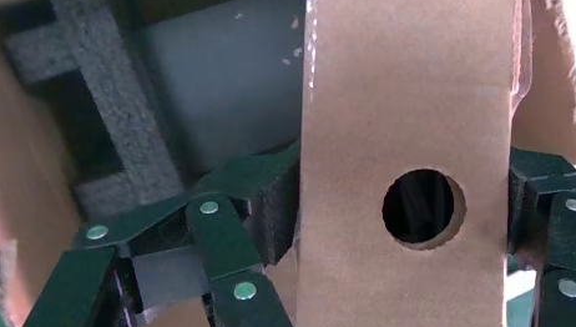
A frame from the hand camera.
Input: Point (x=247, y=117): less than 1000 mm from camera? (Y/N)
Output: Y.
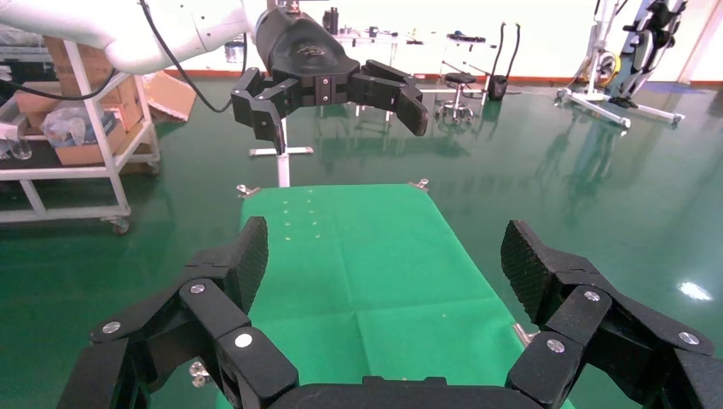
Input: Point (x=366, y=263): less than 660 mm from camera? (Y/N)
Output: N.
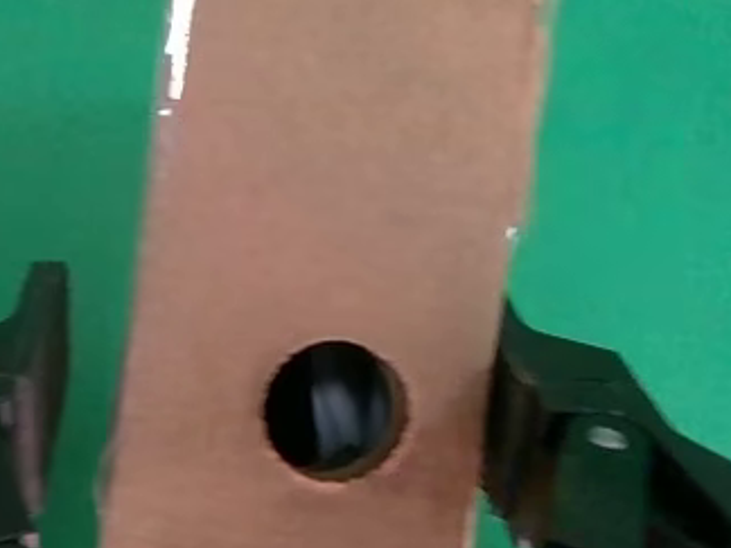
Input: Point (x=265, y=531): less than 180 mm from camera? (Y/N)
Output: Y.
